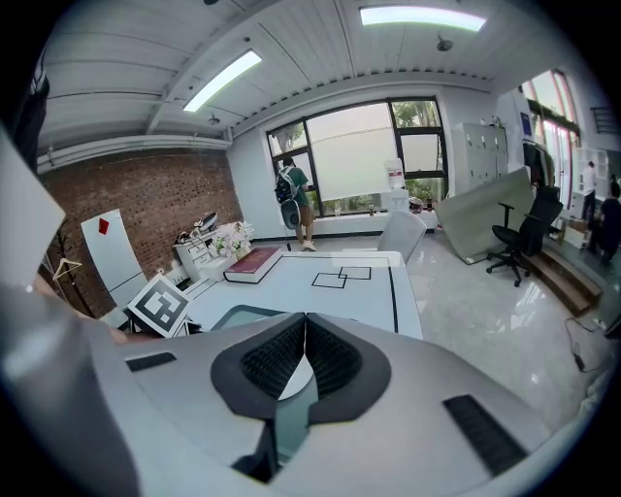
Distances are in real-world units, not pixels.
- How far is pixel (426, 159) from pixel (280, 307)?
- 129.5 inches
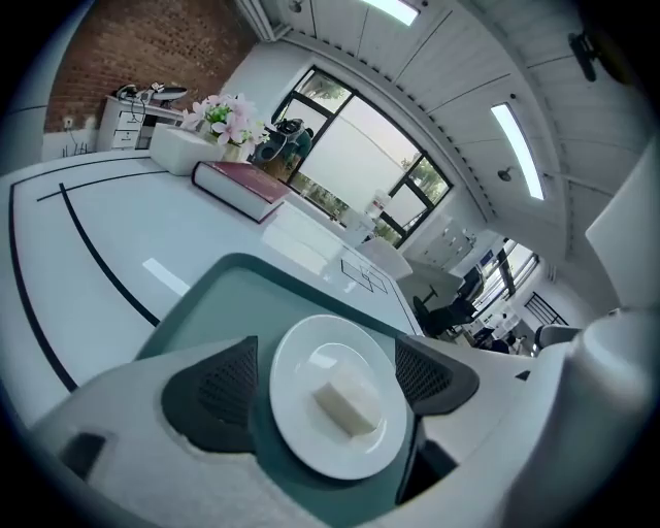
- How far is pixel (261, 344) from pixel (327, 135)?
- 123.9 inches
